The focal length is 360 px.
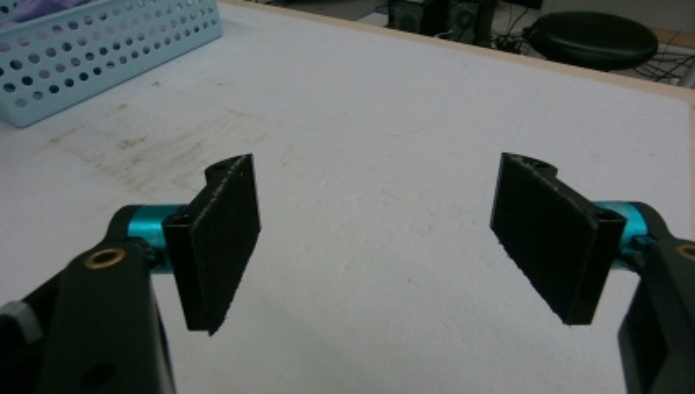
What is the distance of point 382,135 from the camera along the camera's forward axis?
312 millimetres

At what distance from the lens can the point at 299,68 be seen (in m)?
0.413

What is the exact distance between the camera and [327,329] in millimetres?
189

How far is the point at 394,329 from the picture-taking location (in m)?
0.188

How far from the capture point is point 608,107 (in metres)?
0.333

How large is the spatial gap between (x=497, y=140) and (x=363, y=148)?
0.115m

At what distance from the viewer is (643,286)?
2.72 inches

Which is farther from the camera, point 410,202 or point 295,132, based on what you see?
point 295,132

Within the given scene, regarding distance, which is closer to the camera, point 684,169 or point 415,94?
point 684,169

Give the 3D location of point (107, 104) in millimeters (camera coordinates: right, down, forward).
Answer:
(-251, -97, 370)

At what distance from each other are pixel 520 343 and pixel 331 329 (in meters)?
0.097

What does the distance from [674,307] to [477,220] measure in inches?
7.23

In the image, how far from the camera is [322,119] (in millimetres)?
335

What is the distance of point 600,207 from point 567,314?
26 mm

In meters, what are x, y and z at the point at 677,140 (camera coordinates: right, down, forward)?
(0.276, -0.047, 0.295)

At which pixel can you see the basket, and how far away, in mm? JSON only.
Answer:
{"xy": [105, 50], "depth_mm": 378}

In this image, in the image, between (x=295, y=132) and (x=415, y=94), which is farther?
(x=415, y=94)

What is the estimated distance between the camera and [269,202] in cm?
25.8

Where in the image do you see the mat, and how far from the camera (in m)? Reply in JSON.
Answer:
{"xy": [394, 140], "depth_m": 0.306}
